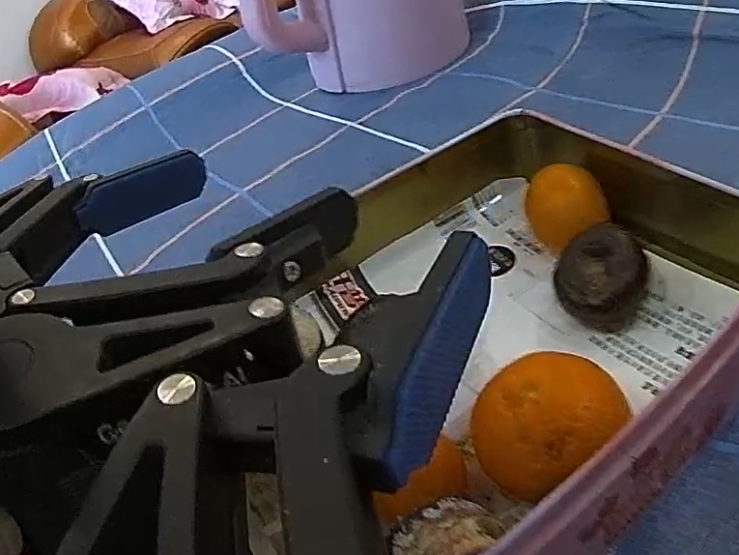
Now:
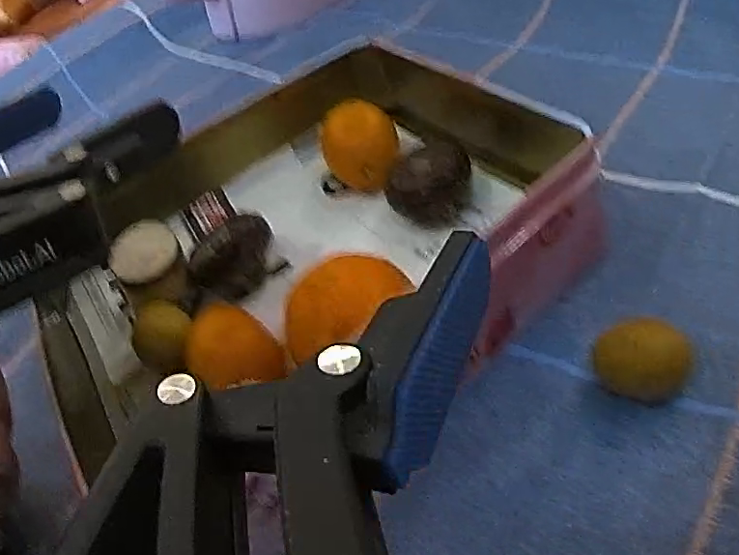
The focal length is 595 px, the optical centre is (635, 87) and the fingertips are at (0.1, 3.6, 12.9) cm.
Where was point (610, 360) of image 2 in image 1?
out of view
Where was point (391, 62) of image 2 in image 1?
[549, 133]
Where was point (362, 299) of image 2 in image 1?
[572, 405]
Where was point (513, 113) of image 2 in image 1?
[702, 196]
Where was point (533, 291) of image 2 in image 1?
out of view
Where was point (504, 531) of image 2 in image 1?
out of view
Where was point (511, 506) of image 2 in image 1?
out of view
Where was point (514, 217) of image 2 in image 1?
out of view
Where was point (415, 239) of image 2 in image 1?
[588, 327]
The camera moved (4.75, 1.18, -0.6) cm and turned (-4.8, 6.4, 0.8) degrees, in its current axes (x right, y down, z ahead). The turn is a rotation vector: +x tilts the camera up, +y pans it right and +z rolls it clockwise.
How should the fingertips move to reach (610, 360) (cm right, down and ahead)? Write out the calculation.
Same point in image 1: out of view, so can't triangulate
Estimated depth: about 15.5 cm
Right of the camera: about -0.7 cm
Down from the camera: about 7.7 cm
Offset = (right, down, depth) - fingertips = (-0.7, 7.7, 15.5) - (0.1, 3.6, 12.9) = (-0.8, 4.1, 2.6) cm
Between the fingers? no
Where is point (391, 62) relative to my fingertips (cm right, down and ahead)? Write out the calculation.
Same point in image 1: (549, 133)
Lens distortion: too large to triangulate
Estimated depth: about 26.1 cm
Right of the camera: about -11.4 cm
Down from the camera: about -1.2 cm
Offset = (right, down, depth) - fingertips = (-11.4, -1.2, 26.1) - (0.1, 3.6, 12.9) = (-11.5, -4.8, 13.2) cm
Between the fingers? no
